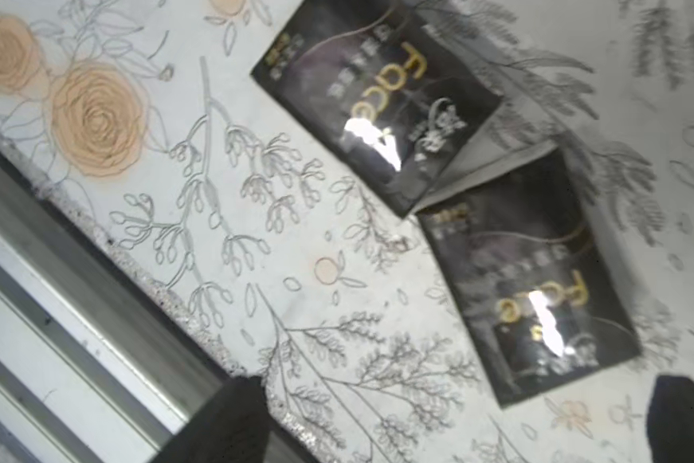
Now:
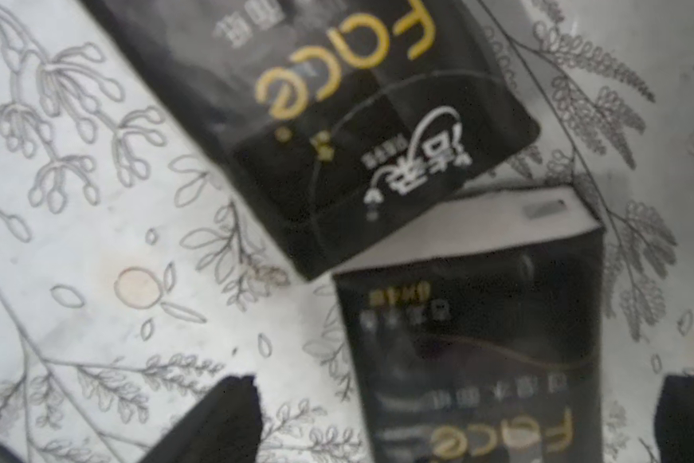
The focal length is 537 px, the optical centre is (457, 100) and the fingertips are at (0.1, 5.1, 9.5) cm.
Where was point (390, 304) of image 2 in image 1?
[446, 220]
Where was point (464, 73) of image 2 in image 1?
[448, 78]
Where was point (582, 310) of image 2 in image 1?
[559, 200]
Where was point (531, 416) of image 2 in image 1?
[553, 280]
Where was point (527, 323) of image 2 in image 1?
[527, 213]
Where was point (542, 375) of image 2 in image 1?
[549, 248]
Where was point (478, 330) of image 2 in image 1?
[500, 224]
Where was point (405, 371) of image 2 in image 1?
[467, 262]
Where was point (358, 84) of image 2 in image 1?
[396, 98]
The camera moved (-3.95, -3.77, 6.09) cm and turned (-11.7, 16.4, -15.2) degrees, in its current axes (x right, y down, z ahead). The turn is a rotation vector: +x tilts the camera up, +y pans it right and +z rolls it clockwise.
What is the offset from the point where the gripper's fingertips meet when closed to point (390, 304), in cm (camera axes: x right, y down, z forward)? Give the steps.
Match in image 1: (446, 220)
Lens distortion: small
Corrected for the turn = (446, 220) rotated by (11.7, -16.4, 15.2) degrees = (272, 84)
Shift in y = 84 − 304 = -220 px
Pixels from centre = 84 − 100 = -16 px
Depth = (focal length × move down − pixels from centre × move ahead) / shift = (537 × (-3.77) − (-16) × 6.09) / (-220) = (-2024.49 − (-97.44)) / (-220) = -1927.05 / (-220) = 8.8 cm
Right of the camera ≈ -1.1 cm
Down from the camera ≈ 3.1 cm
Offset = (right, down, depth) − fingertips = (-1.1, 3.1, 8.8) − (0.1, 5.1, 9.5) = (-1.2, -2.0, -0.7) cm
Between the fingers? no
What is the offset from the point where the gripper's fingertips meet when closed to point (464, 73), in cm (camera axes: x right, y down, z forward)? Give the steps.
Match in image 1: (448, 78)
Lens distortion: small
Corrected for the turn = (448, 78) rotated by (11.7, -16.4, 15.2) degrees = (310, -61)
Shift in x = 310 − 464 = -154 px
Pixels from centre = 310 − 457 = -147 px
Depth = (focal length × move right − pixels from centre × move ahead) / shift = (537 × (-3.95) − (-147) × 6.09) / (-154) = (-2121.15 − (-895.23)) / (-154) = -1225.92 / (-154) = 8.0 cm
Right of the camera = (x − centre x) × depth / focal length = (464 − 457) × 8.0 / 537 = 0.1 cm
Down from the camera = (y − centre y) × depth / focal length = (73 − 100) × 8.0 / 537 = -0.4 cm
Offset = (right, down, depth) − fingertips = (0.1, -0.4, 8.0) − (0.1, 5.1, 9.5) = (0.0, -5.5, -1.5) cm
Between the fingers? no
